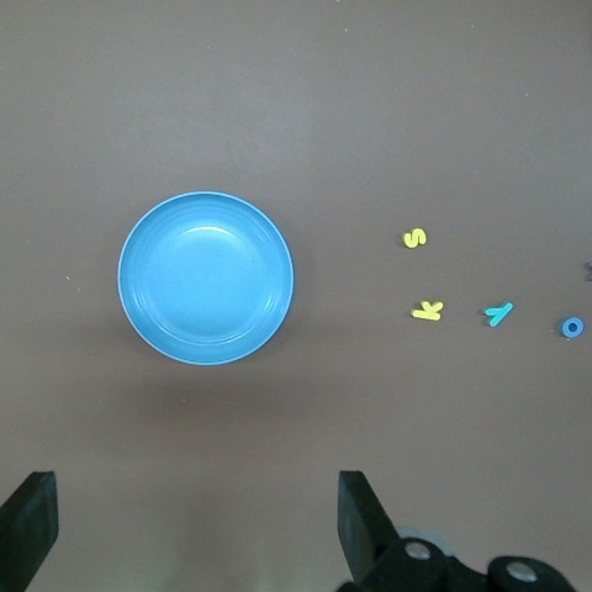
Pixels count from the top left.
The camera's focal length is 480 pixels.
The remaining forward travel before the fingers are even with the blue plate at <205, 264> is thirty-nine centimetres.
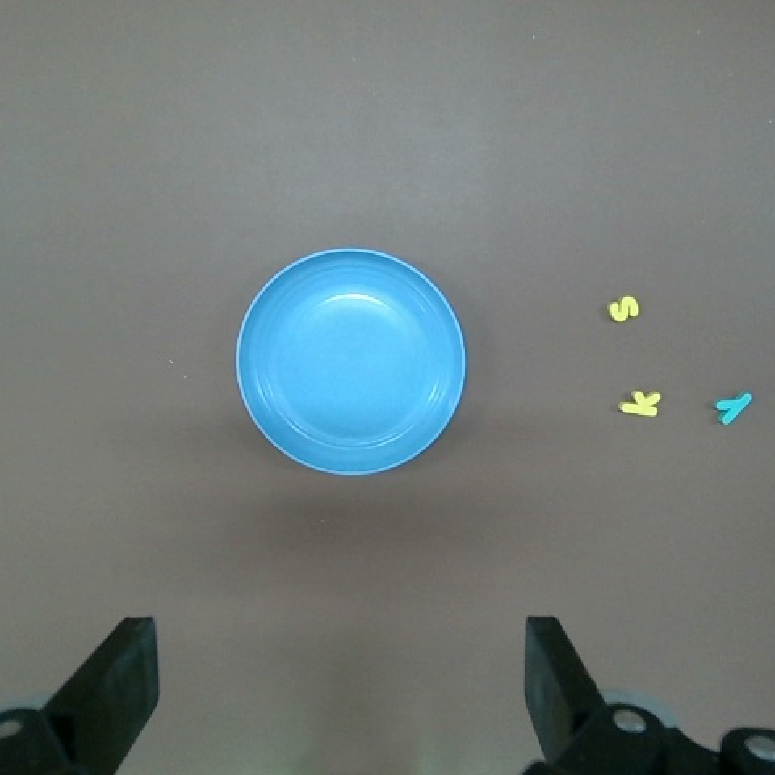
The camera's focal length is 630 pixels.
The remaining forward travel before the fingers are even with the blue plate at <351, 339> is forty centimetres.
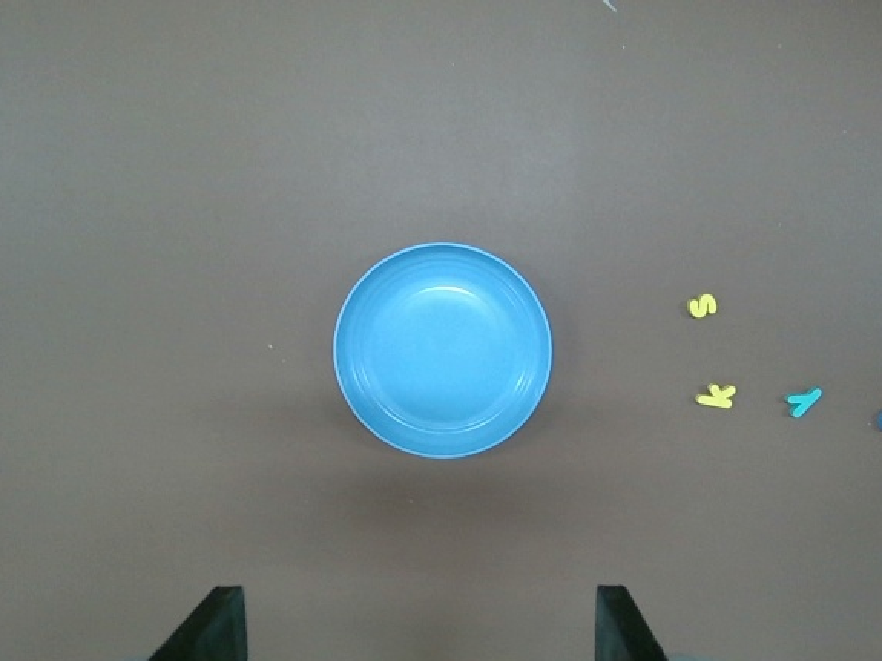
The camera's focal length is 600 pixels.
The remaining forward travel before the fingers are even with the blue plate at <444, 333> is thirty-nine centimetres.
